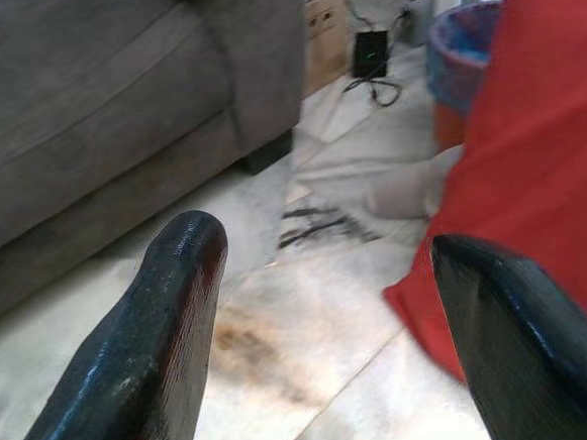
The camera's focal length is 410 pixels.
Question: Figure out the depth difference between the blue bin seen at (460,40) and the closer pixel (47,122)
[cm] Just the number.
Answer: 22.3

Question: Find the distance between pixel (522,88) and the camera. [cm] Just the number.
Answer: 42.2

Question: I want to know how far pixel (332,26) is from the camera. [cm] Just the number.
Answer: 105.1

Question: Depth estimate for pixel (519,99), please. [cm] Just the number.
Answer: 42.8

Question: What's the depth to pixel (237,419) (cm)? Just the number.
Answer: 61.7

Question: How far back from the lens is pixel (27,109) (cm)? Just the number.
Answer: 55.2

